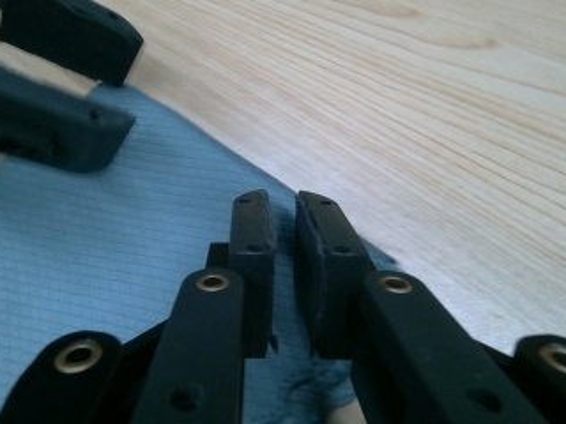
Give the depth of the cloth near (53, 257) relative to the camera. 107 mm.
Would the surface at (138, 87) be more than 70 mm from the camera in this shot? Yes.
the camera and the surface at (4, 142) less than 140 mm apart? Yes.
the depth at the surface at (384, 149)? 132 mm.
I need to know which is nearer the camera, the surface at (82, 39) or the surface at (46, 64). The surface at (82, 39).
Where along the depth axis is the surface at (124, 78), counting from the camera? 141 mm.
